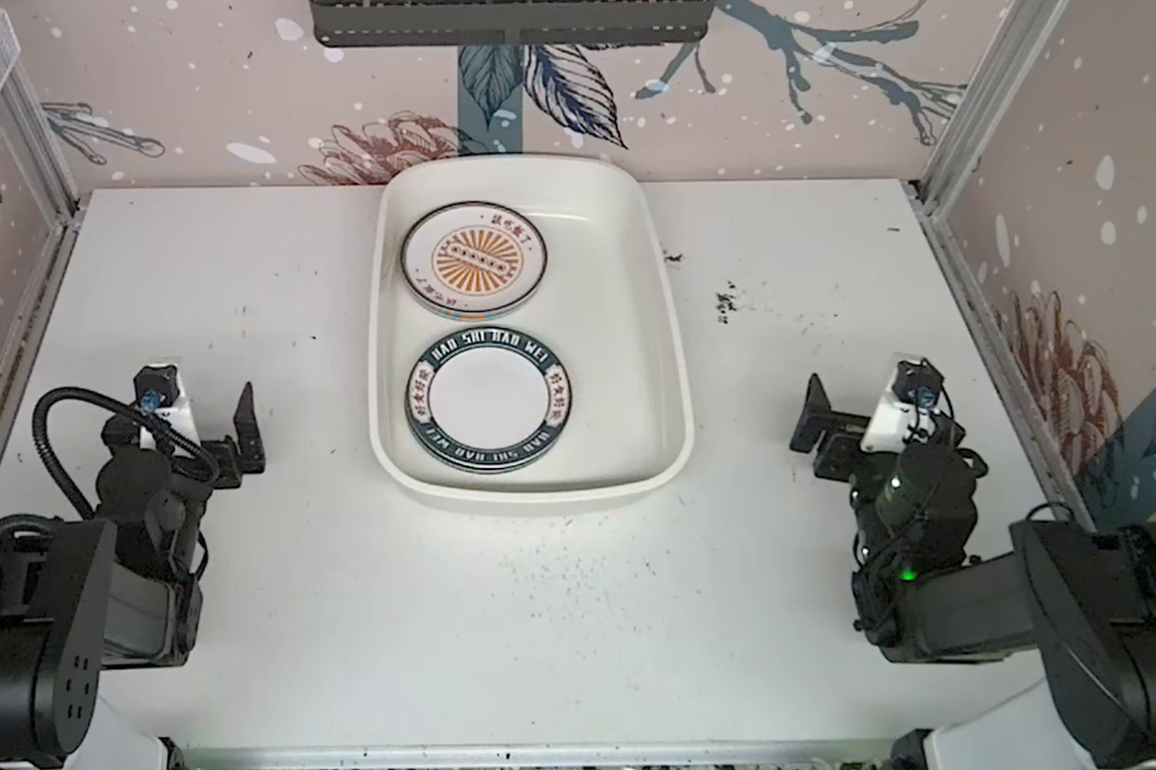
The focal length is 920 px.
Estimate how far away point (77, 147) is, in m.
1.217
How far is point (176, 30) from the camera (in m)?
1.088
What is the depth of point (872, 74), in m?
1.140
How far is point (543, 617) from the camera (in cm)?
87.8
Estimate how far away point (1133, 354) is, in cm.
94.5
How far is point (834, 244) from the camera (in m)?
1.186
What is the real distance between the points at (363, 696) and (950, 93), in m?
0.994
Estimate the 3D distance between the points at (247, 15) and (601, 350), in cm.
57.0
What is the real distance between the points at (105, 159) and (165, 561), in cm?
68.9
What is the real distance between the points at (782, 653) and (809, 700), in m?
0.045
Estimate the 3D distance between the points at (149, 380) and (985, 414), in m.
0.894
